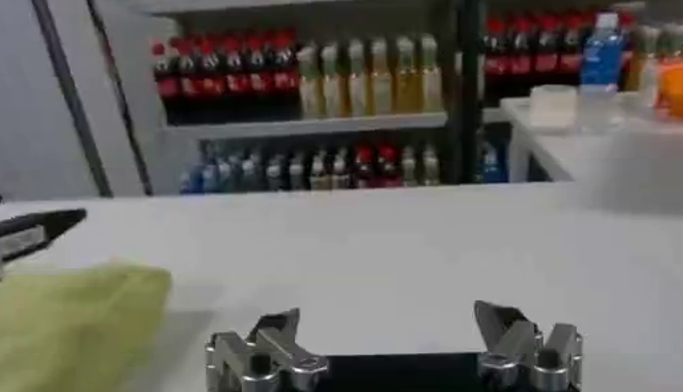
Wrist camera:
<question>Taking depth into account, what's the distance between the point at <202, 158> and the point at <528, 53>? Tell me briefly.</question>
<answer>Roughly 1.13 m in a straight line.</answer>
<question>Based on this photo, what's the distance between the point at <613, 129> and the point at <502, 130>? Tell me briefly.</question>
<answer>Looks like 0.60 m.</answer>
<question>Where along the depth axis is the point at <202, 158>, counting from the camera? Answer in a sentence.</question>
<answer>It's about 1.64 m away.</answer>
